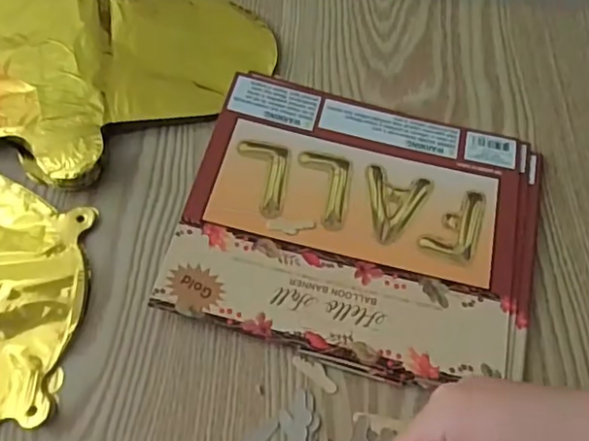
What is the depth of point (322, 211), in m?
0.344
